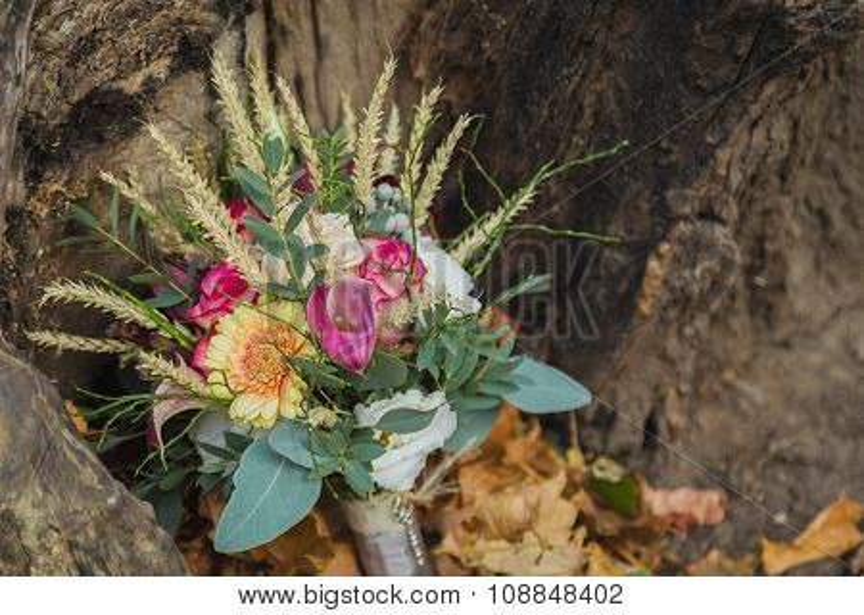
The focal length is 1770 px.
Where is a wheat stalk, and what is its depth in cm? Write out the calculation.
Location: (208, 210)
Edge pixels: (150, 123), (258, 283)
Apparent size = √((258 - 150)² + (283 - 123)²) = 193 px
True size ≈ 10.7 cm
Depth = focal length · true size / apparent size = 1770 · 10.7 / 193 = 98.1 cm
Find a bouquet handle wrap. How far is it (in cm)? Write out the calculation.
Location: (386, 537)
Edge pixels: (356, 500), (419, 575)
Apparent size = √((419 - 356)² + (575 - 500)²) = 98 px
True size ≈ 6.5 cm
Depth = focal length · true size / apparent size = 1770 · 6.5 / 98 = 117.4 cm
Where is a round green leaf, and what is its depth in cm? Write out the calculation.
Location: (264, 500)
Edge pixels: (223, 552), (292, 464)
Apparent size = √((292 - 223)² + (552 - 464)²) = 112 px
True size ≈ 6.5 cm
Depth = focal length · true size / apparent size = 1770 · 6.5 / 112 = 102.7 cm
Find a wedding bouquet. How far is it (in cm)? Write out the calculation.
Location: (306, 316)
Edge pixels: (148, 127), (432, 477)
Apparent size = √((432 - 148)² + (477 - 127)²) = 451 px
True size ≈ 26.5 cm
Depth = focal length · true size / apparent size = 1770 · 26.5 / 451 = 104.0 cm
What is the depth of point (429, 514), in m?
1.27
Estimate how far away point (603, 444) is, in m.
1.36
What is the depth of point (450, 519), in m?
1.26
